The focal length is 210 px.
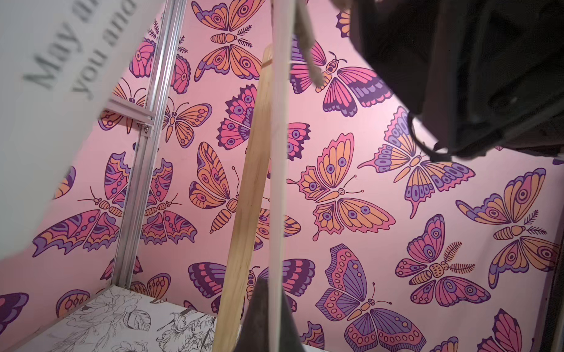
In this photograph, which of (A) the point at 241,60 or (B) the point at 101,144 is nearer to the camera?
(B) the point at 101,144

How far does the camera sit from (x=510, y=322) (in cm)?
50.5

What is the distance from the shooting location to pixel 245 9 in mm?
523

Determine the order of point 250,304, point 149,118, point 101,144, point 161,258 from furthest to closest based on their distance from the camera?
point 161,258, point 149,118, point 101,144, point 250,304

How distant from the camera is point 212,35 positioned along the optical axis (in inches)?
20.78

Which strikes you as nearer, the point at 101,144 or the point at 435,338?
the point at 101,144

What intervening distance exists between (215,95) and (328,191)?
0.371m

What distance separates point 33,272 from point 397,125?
775 millimetres

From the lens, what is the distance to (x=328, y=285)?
1.704 feet

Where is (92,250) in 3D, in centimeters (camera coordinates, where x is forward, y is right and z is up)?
(44.1, -42.5, -15.6)

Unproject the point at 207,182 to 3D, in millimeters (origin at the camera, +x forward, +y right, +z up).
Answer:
(531, -197, -16)

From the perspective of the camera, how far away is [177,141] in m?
0.535

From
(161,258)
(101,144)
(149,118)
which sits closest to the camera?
(101,144)

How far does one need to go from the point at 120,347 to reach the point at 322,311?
419 millimetres

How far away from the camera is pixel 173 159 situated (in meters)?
0.536

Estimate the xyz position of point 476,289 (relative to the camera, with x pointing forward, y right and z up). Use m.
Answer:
(0.507, 0.445, -0.245)

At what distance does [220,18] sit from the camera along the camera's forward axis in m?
0.526

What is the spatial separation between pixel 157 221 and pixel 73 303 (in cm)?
21.6

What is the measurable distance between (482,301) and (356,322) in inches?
11.33

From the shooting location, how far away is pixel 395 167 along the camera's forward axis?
1.685ft

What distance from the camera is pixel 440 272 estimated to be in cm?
51.0

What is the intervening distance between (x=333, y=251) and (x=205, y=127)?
17.32 inches

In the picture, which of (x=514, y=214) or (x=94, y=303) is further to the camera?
(x=514, y=214)
